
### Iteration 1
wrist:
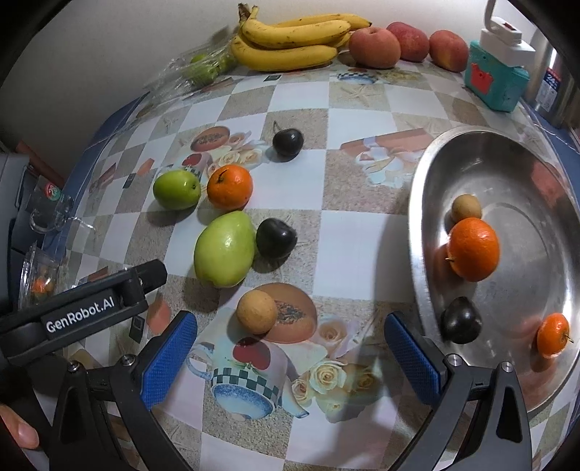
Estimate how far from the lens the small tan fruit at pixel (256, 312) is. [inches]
The distance between the lens and the small tan fruit at pixel (256, 312) is 4.8 in.
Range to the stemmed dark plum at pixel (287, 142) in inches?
The stemmed dark plum at pixel (287, 142) is at a depth of 6.7 in.
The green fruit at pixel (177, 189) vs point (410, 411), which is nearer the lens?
Weighing the green fruit at pixel (177, 189) against point (410, 411) for camera distance, the nearer is point (410, 411).

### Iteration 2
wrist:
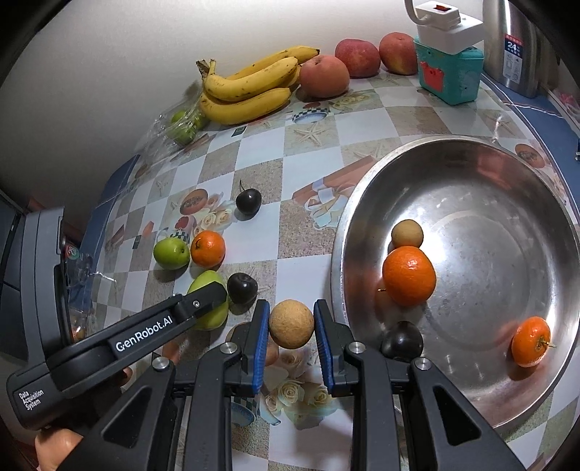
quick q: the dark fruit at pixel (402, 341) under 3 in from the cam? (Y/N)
N
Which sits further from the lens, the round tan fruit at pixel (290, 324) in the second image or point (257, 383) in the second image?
Between point (257, 383) in the second image and the round tan fruit at pixel (290, 324) in the second image, the one lying at greater depth is the round tan fruit at pixel (290, 324) in the second image.
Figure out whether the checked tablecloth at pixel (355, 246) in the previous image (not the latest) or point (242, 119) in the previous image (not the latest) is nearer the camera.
In the comparison between point (242, 119) in the previous image (not the latest) and the checked tablecloth at pixel (355, 246) in the previous image (not the latest), the closer to the camera is the checked tablecloth at pixel (355, 246) in the previous image (not the latest).
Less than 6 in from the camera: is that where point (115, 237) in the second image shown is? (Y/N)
N
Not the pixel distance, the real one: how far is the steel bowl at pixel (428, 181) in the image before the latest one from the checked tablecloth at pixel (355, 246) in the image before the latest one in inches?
A string stretched from the steel bowl at pixel (428, 181) in the image before the latest one to the checked tablecloth at pixel (355, 246) in the image before the latest one would measure 2.6 in.
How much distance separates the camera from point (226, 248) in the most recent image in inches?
The distance between the lens and point (226, 248) in the most recent image is 8.8 in.
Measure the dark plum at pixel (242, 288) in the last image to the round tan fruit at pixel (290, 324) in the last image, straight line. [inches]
The straight-line distance between the dark plum at pixel (242, 288) in the last image and the round tan fruit at pixel (290, 324) in the last image is 3.2 in.
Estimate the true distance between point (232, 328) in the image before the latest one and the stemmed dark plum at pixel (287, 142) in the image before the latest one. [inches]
The 3D distance between point (232, 328) in the image before the latest one and the stemmed dark plum at pixel (287, 142) in the image before the latest one comes to 5.9 in.
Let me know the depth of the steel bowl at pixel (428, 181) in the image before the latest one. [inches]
From where the picture was taken, the steel bowl at pixel (428, 181) in the image before the latest one is about 4.7 in away.
